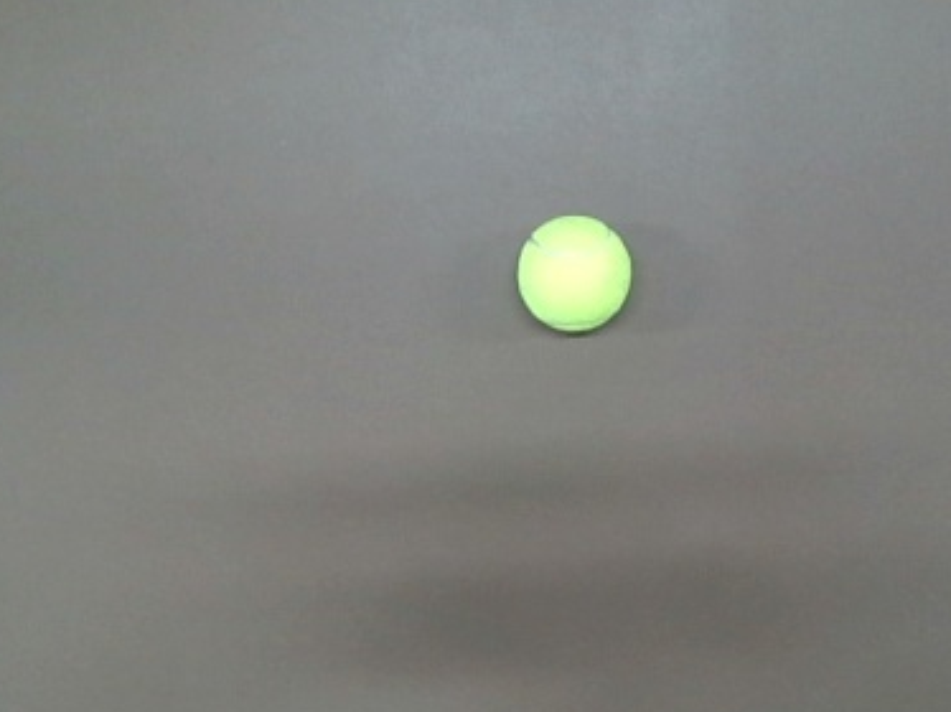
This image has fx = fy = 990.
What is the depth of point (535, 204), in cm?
58.6
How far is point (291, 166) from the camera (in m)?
0.586
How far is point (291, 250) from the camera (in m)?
0.593
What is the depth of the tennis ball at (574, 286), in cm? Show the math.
True size ≈ 6.7 cm
Opposite edges: (574, 217), (574, 334)
Apparent size = 334 − 217 = 117 px
Depth = focal length × true size ÷ apparent size = 990 × 6.7 ÷ 117 = 56.7 cm
